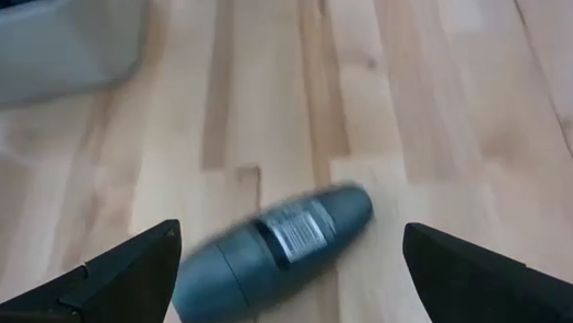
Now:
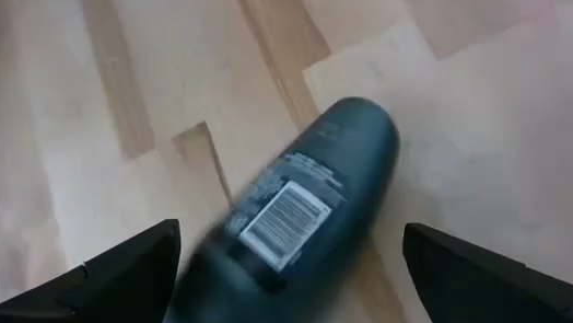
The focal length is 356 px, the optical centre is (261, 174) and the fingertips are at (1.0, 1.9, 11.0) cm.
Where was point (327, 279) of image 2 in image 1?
[309, 276]
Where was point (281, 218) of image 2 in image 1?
[296, 229]
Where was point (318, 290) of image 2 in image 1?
[302, 281]
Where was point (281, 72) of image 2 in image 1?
[318, 156]
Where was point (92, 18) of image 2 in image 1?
[214, 76]
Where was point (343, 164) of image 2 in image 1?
[337, 216]
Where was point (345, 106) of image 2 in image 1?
[347, 190]
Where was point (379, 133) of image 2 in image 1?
[362, 208]
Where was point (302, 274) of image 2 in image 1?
[296, 266]
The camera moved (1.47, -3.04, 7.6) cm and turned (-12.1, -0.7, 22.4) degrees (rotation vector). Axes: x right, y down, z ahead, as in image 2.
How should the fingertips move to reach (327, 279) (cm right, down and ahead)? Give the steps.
Same point in image 1: (309, 276)
Lens distortion: small
Corrected for the turn = (309, 276) rotated by (12.1, 0.7, -22.4) degrees = (332, 174)
Parallax in y = 174 - 279 = -105 px
Pixels from centre = 174 - 174 = 0 px
Depth = (focal length × move down - pixels from centre × move ahead) / parallax = (356 × (-3.04) - 0 × 7.6) / (-105) = (-1082.24 - 0) / (-105) = -1082.24 / (-105) = 10.3 cm
Right of the camera = (x - centre x) × depth / focal length = (327 - 261) × 10.3 / 356 = 1.9 cm
Down from the camera = (y - centre y) × depth / focal length = (279 - 174) × 10.3 / 356 = 3.0 cm
Offset = (right, down, depth) - fingertips = (1.9, 3.0, 10.3) - (1.0, 1.9, 11.0) = (0.9, 1.1, -0.7) cm
Between the fingers? yes
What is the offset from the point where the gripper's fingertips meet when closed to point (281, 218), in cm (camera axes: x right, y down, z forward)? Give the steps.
Same point in image 1: (296, 229)
Lens distortion: small
Corrected for the turn = (296, 229) rotated by (12.1, 0.7, -22.4) degrees = (304, 137)
Parallax in y = 137 - 218 = -81 px
Pixels from centre = 137 - 174 = -37 px
Depth = (focal length × move down - pixels from centre × move ahead) / parallax = (356 × (-3.04) - (-37) × 7.6) / (-81) = (-1082.24 - (-281.2)) / (-81) = -801.04 / (-81) = 9.9 cm
Right of the camera = (x - centre x) × depth / focal length = (281 - 261) × 9.9 / 356 = 0.6 cm
Down from the camera = (y - centre y) × depth / focal length = (218 - 174) × 9.9 / 356 = 1.2 cm
Offset = (right, down, depth) - fingertips = (0.6, 1.2, 9.9) - (1.0, 1.9, 11.0) = (-0.4, -0.7, -1.1) cm
Between the fingers? maybe
